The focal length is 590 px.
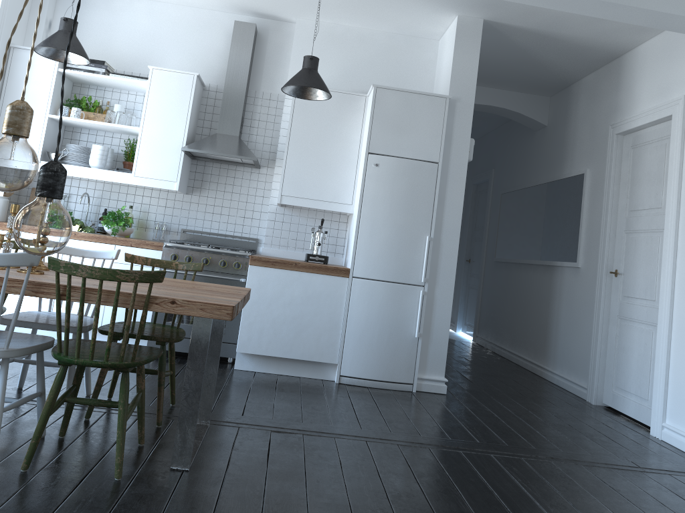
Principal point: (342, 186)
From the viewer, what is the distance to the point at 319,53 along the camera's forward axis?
5.49m

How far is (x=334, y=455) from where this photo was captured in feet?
9.54

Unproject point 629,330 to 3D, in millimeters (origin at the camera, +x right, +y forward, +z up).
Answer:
(2316, 4748, -1167)

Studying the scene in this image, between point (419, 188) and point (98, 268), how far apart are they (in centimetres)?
288

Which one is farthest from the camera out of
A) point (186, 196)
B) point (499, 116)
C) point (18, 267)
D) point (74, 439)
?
point (499, 116)

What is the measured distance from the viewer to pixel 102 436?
9.01 ft

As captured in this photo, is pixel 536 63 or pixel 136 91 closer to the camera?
pixel 136 91

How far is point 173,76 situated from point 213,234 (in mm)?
1440

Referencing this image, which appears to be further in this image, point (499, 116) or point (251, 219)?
point (499, 116)

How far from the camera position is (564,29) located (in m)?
4.97

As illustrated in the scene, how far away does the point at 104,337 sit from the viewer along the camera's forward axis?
479 cm

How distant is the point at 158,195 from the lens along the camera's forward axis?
211 inches

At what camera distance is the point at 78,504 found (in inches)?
81.3

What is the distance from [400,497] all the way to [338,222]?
3021 mm

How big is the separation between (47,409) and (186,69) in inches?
148

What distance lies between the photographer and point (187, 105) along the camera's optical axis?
5092 mm

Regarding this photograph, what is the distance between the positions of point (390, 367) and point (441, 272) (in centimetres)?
84

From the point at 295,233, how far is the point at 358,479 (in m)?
2.85

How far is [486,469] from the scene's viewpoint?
3.00 metres

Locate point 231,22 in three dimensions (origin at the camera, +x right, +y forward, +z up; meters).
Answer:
(-1.05, 5.59, 1.56)

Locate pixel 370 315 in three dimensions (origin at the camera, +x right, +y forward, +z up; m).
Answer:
(0.22, 4.57, -1.00)

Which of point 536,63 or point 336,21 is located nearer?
point 336,21

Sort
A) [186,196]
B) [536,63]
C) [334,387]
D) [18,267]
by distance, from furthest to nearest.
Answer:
[536,63], [186,196], [334,387], [18,267]
